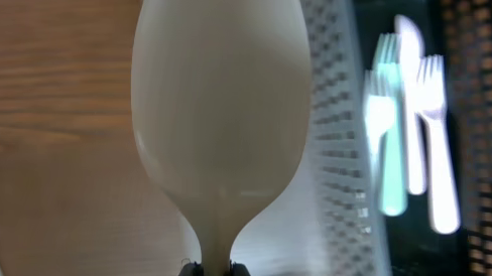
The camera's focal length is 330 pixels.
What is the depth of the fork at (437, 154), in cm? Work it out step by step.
Real size ~ 15.9 cm
Opposite edges: (427, 57), (445, 232)
Apparent size = sqrt((445 - 427)**2 + (232 - 57)**2) = 176 px
Depth = focal length * real size / apparent size = 330 * 15.9 / 176 = 29.8 cm
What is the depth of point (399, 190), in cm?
29.6
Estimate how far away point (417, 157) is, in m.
0.292
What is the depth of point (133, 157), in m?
0.300
